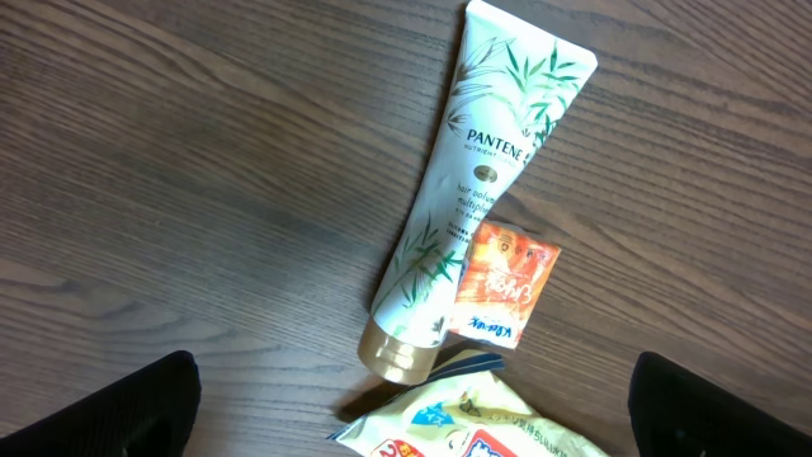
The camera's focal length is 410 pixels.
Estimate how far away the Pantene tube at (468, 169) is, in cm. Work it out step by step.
True size: about 20.9 cm
Endpoints: (374, 371), (536, 26)
Apparent size = sqrt((536 - 374)^2 + (371 - 26)^2) = 381 px
Distance = focal length * true size / apparent size = 410 * 20.9 / 381 = 22.5 cm
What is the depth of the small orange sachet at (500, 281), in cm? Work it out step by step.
True size: about 7.3 cm
Endpoints: (478, 339), (520, 234)
Apparent size = sqrt((520 - 478)^2 + (339 - 234)^2) = 113 px
Distance = focal length * true size / apparent size = 410 * 7.3 / 113 = 26.5 cm
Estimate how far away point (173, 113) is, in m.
0.229
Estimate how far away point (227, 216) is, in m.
0.251
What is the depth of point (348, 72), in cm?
23.2
